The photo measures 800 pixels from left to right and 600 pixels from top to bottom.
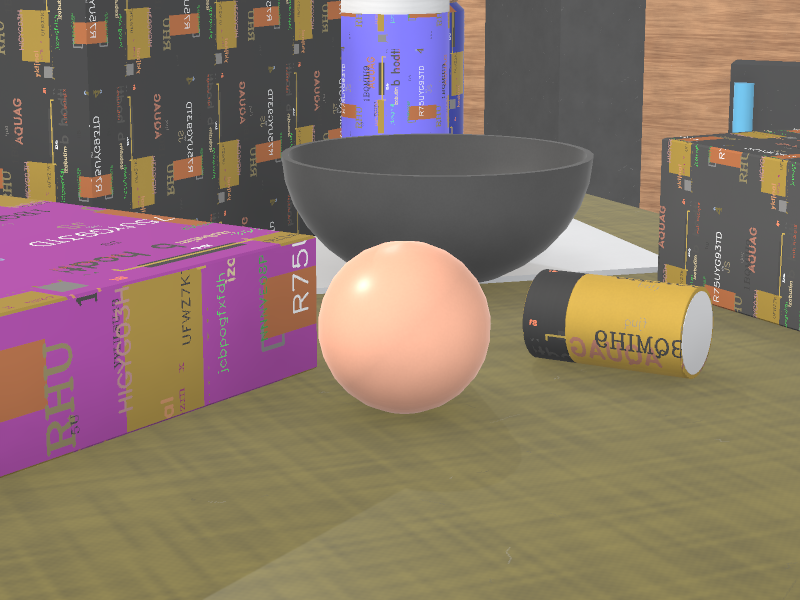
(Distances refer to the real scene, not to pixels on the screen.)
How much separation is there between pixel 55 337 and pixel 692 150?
12.62 inches

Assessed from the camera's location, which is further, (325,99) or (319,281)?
(325,99)

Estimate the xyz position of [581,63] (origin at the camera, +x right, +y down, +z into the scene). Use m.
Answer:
(0.374, -0.488, 3.682)

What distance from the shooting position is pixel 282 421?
581mm

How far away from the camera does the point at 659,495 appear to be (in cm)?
50.9

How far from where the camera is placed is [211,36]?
795 millimetres

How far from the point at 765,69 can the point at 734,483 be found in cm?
202.1

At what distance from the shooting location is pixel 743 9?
4235 mm

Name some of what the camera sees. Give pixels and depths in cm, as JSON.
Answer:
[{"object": "bowl", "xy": [440, 207], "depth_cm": 72.9}]

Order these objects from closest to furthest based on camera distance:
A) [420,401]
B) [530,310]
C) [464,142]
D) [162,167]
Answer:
[420,401] < [530,310] < [162,167] < [464,142]

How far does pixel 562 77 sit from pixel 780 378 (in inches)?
121.24

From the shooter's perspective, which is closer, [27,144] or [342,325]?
[342,325]

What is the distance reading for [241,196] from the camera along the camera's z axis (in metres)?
0.829

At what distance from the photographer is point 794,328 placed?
704 mm

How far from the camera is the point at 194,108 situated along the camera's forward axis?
79.0cm

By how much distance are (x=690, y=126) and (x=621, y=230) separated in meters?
3.498

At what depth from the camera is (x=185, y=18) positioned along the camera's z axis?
0.777m

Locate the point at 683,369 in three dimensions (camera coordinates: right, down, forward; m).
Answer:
(0.099, 0.024, 0.623)
